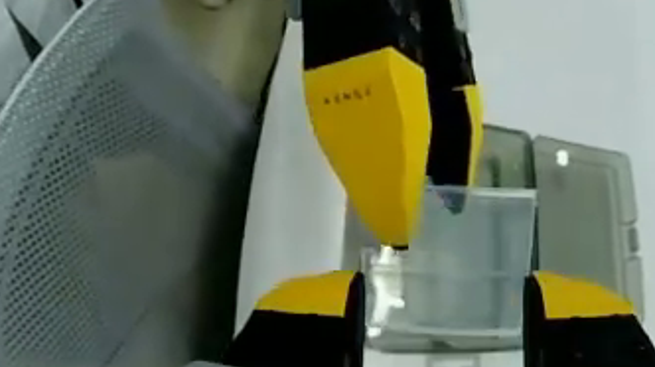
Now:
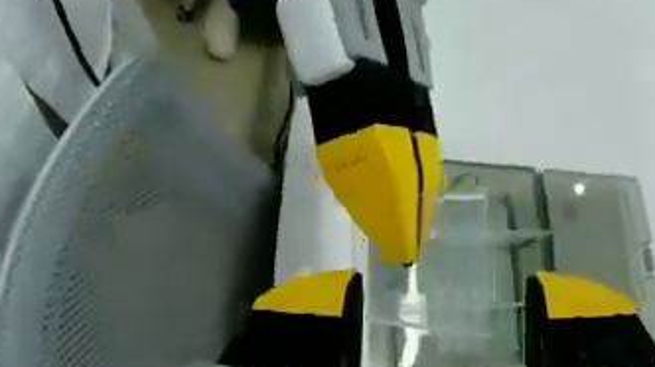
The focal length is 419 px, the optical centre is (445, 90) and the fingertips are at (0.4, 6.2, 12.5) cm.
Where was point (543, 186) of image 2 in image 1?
[533, 153]
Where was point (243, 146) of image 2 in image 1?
[225, 89]
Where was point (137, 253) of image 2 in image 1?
[104, 190]
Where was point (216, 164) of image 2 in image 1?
[194, 102]
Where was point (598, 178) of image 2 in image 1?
[589, 151]
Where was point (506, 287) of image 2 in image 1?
[487, 254]
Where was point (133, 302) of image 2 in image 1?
[97, 243]
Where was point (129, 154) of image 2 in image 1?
[102, 83]
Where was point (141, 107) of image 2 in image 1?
[118, 34]
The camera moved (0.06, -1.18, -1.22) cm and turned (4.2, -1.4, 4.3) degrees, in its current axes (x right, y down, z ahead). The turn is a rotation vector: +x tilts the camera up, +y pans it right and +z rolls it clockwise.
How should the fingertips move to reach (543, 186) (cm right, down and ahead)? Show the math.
Same point in image 1: (533, 153)
Lens distortion: too large to triangulate
Estimated depth ≈ 31.4 cm
Right of the camera ≈ 7.6 cm
Down from the camera ≈ 7.5 cm
Offset = (right, down, depth) - fingertips = (7.6, 7.5, 31.4) - (0.4, 6.2, 12.5) = (7.2, 1.3, 18.9) cm
Between the fingers? no
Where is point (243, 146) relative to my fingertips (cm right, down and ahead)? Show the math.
Same point in image 1: (225, 89)
Lens distortion: too large to triangulate
Estimated depth ≈ 26.4 cm
Right of the camera ≈ -14.0 cm
Down from the camera ≈ 3.9 cm
Offset = (right, down, depth) - fingertips = (-14.0, 3.9, 26.4) - (0.4, 6.2, 12.5) = (-14.4, -2.3, 13.9) cm
Between the fingers? no
